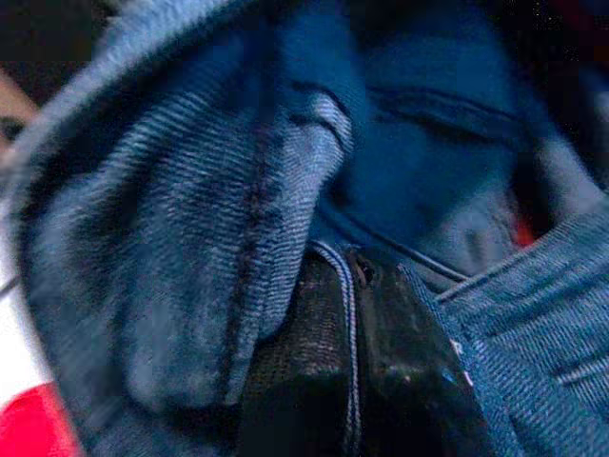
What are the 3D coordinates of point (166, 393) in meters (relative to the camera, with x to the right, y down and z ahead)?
(-0.025, 0.029, 0.069)

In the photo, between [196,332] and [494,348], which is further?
[494,348]

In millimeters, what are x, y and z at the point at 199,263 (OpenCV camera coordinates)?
(-18, 5, 64)

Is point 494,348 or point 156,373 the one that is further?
point 494,348

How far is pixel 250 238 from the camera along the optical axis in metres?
0.06

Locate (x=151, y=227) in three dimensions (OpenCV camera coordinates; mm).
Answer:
(-25, -1, 63)

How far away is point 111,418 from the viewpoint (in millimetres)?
73

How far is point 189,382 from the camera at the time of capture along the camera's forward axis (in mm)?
66

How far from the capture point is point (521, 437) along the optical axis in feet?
0.27

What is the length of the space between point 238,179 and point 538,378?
0.08 m

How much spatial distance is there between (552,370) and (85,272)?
10.6 centimetres

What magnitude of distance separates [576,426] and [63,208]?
0.11m

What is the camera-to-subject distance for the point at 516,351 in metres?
0.10

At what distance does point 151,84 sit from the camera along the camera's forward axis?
0.06 meters

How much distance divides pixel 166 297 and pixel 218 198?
0.74 inches

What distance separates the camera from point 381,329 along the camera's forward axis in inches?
2.40

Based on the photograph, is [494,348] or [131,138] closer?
[131,138]

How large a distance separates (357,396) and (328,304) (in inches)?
0.58

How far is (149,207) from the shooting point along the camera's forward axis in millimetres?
62

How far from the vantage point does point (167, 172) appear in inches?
2.40
